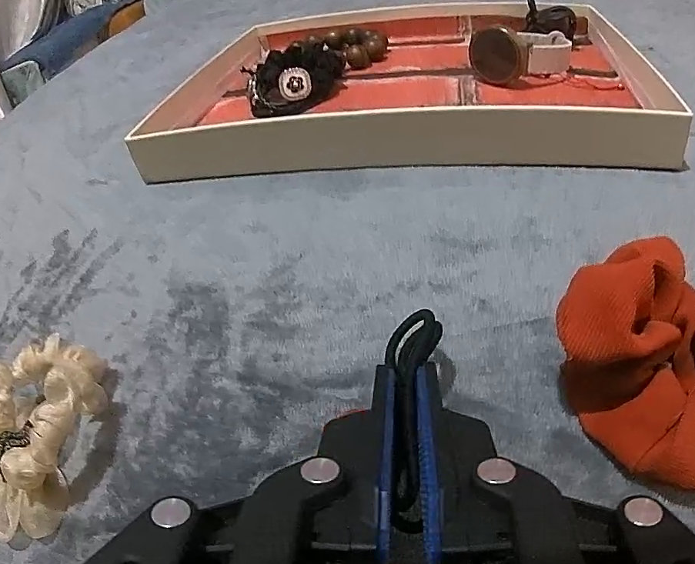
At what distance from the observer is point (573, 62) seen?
1.051 ft

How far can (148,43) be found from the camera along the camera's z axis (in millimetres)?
625

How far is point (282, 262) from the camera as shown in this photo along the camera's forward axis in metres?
0.205

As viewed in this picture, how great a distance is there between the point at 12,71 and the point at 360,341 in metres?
1.827

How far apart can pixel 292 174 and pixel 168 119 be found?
12.5 centimetres

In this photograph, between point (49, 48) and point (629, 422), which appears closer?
point (629, 422)

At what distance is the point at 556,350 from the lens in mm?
149

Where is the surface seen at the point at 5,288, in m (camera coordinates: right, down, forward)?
(-0.218, 0.006, 0.244)

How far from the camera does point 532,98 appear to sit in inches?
11.08

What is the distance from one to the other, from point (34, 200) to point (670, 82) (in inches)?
20.27

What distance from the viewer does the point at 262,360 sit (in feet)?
0.554

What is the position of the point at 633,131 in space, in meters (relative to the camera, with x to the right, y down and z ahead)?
(0.142, -0.075, 0.199)

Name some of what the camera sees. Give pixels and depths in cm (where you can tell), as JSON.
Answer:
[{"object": "bead bracelet", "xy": [356, 46]}, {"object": "black scrunchie", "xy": [294, 79], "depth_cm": 31.1}, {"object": "cream scrunchie", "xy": [34, 427], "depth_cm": 12.7}, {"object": "white jewelry tray", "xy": [406, 150], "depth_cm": 23.5}, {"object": "watch", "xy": [498, 52], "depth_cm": 28.5}, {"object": "black elastic hair tie", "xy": [415, 338]}]

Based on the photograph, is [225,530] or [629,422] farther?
[629,422]

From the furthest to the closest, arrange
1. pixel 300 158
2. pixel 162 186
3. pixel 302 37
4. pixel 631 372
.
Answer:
pixel 302 37 > pixel 162 186 > pixel 300 158 > pixel 631 372

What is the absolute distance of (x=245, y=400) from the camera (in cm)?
15.8

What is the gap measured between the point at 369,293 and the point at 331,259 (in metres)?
0.027

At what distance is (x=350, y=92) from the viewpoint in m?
0.329
